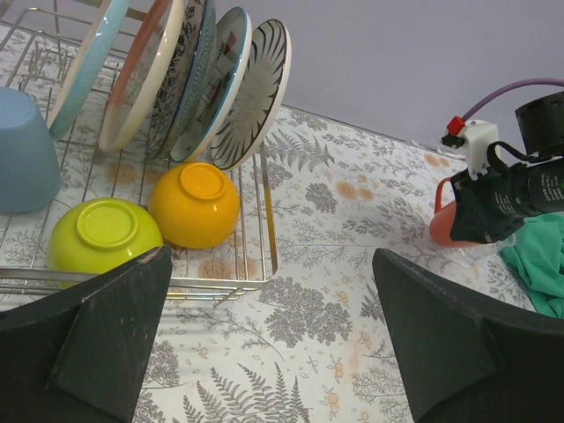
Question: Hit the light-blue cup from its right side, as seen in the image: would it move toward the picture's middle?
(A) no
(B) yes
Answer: A

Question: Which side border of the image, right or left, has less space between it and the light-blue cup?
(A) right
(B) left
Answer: B

